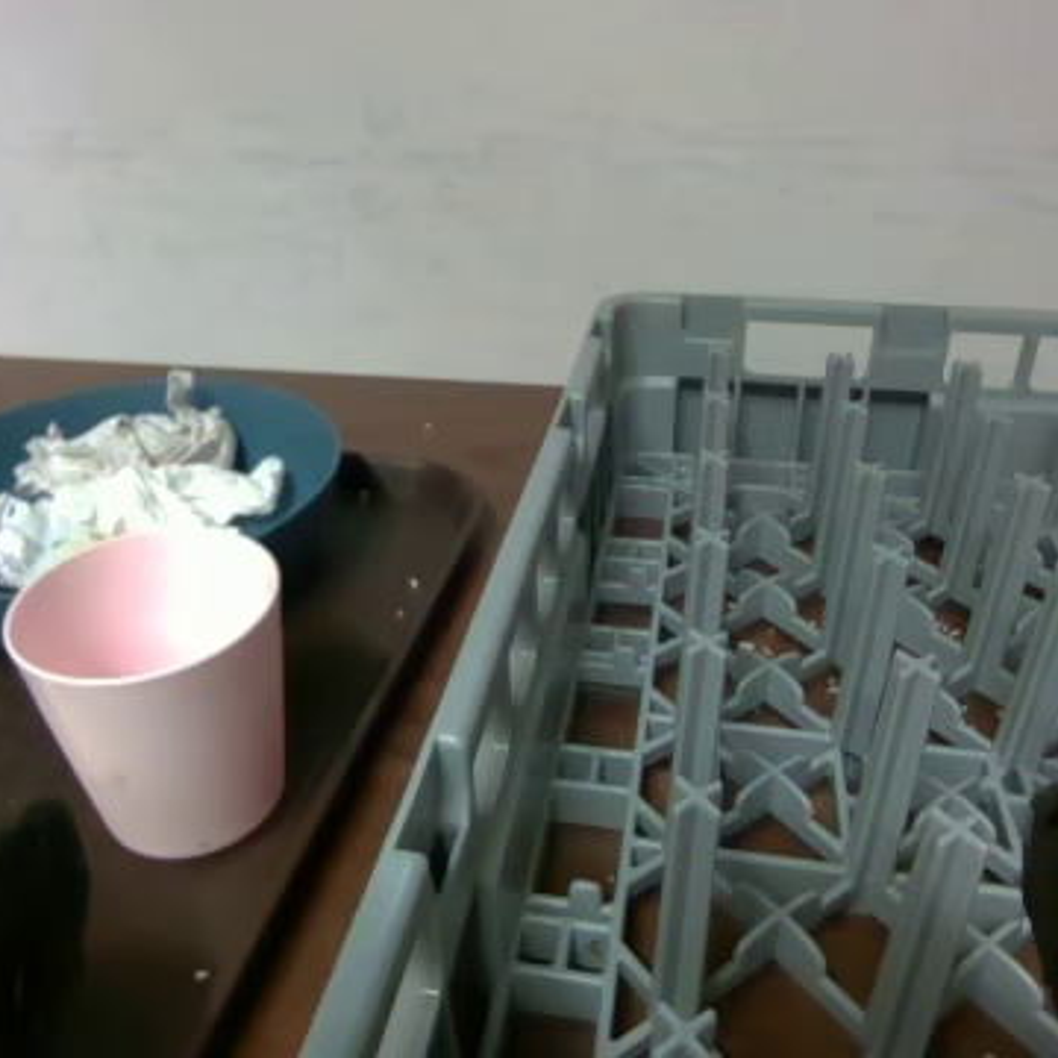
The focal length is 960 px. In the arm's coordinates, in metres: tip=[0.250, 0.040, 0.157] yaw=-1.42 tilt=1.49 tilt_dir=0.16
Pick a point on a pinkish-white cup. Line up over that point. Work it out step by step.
Pinkish-white cup: at (142, 630)
Spot straight below the gripper: below the image
Gap right in the image: about -0.132 m
Gap up in the image: about 0.185 m
Image right, in the arm's axes = (cos(yaw), sin(yaw)) = (cos(-1.42), sin(-1.42)) = (0.150, -0.989)
Image up, in the arm's axes = (-sin(yaw), cos(yaw)) = (0.989, 0.150)
Move = gap right * image right + gap up * image up = -0.132 * (0.150, -0.989) + 0.185 * (0.989, 0.150) = (0.163, 0.158) m
Target = tip + move = (0.250, 0.040) + (0.163, 0.158) = (0.413, 0.198) m
Distance to move = sqrt(0.163^2 + 0.158^2) = 0.227 m
Lined up before the move (within 0.02 m)? 0.227 >= 0.02, so no
